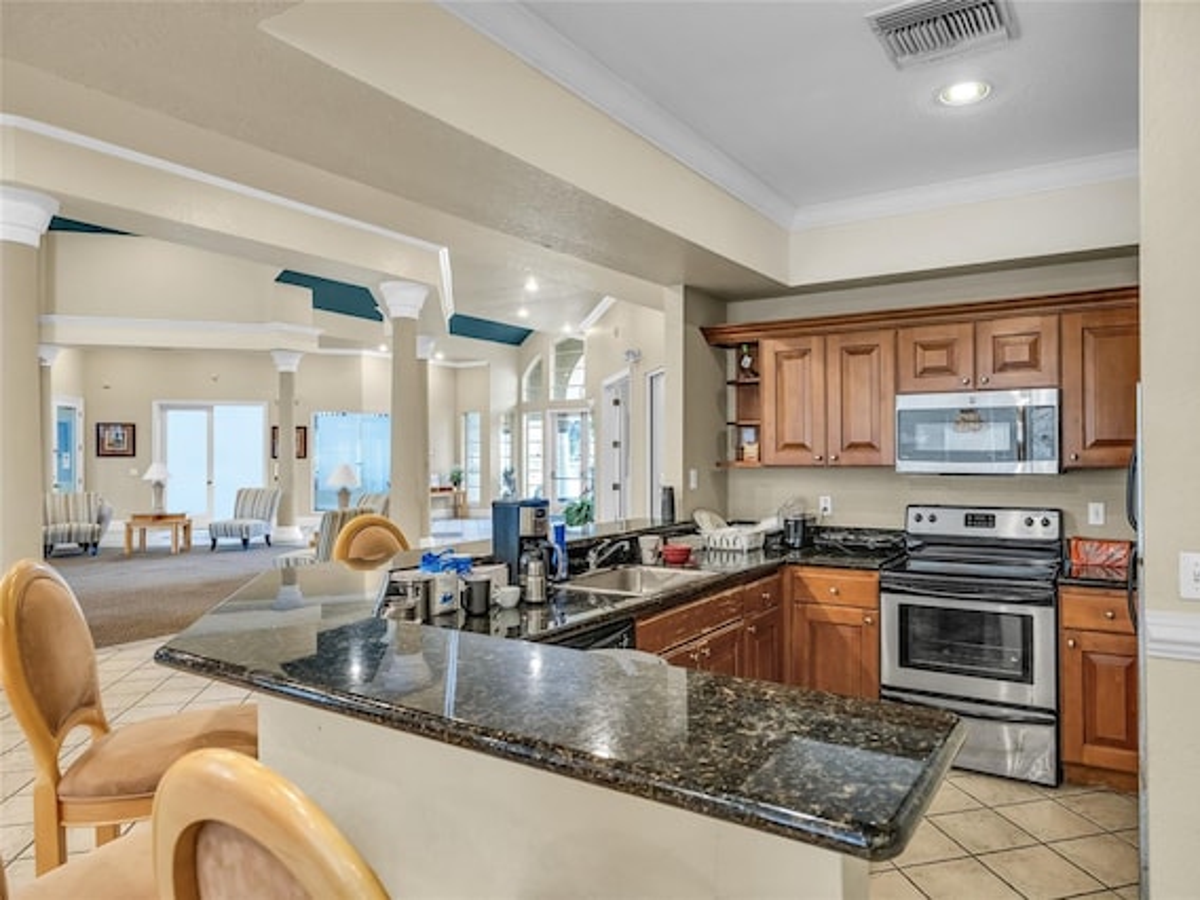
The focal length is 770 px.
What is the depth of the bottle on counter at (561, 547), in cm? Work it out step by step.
Edge pixels: (558, 520), (562, 580)
Actual size ≈ 23.9 cm
Size in the image = √((562 - 558)² + (580 - 520)²) = 60 px
Depth = focal length × actual size / size in the image = 770 × 23.9 / 60 = 306.7 cm
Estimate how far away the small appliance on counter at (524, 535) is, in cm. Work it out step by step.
Edge pixels: (517, 499), (517, 582)
Actual size ≈ 31.1 cm
Size in the image = 582 - 499 = 83 px
Depth = focal length × actual size / size in the image = 770 × 31.1 / 83 = 288.5 cm
